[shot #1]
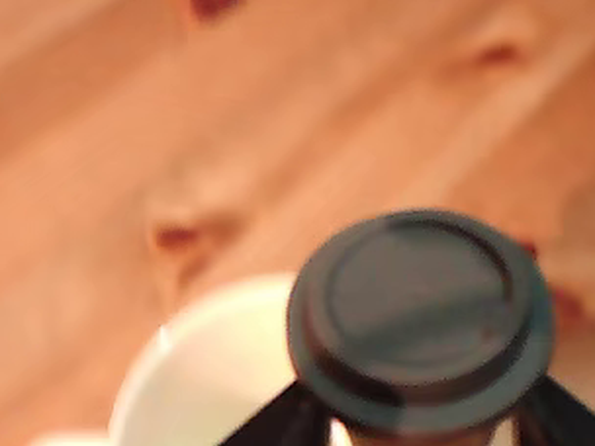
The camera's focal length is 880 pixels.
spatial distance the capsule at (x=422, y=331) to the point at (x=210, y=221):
24.3 cm
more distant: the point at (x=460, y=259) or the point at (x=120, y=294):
the point at (x=120, y=294)
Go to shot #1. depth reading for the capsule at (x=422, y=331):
11.1 cm
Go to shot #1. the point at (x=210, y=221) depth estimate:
34.9 cm
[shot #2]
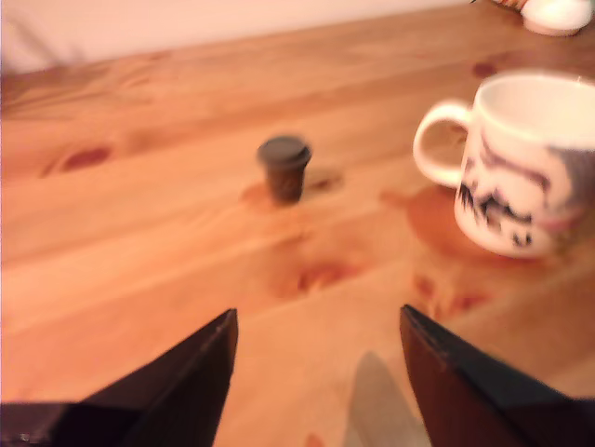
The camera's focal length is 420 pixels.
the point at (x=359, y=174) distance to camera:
30.2 cm
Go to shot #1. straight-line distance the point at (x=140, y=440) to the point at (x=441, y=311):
12.5 cm
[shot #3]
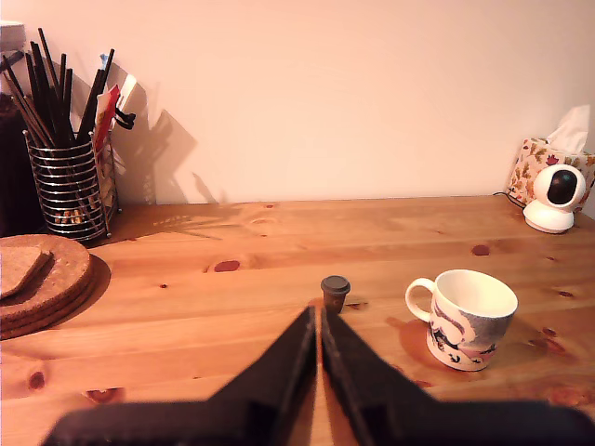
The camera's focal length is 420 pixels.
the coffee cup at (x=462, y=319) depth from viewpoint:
42.3 cm
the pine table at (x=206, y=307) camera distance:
51.8 cm
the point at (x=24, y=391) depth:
39.6 cm
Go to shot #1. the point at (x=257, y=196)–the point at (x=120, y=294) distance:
6.5 cm
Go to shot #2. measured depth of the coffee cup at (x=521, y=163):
21.0 cm
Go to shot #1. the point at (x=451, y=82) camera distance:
38.9 cm
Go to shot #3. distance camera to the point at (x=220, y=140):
72.4 cm
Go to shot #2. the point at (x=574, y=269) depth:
23.4 cm
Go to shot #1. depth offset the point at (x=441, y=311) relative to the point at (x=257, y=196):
-24.3 cm
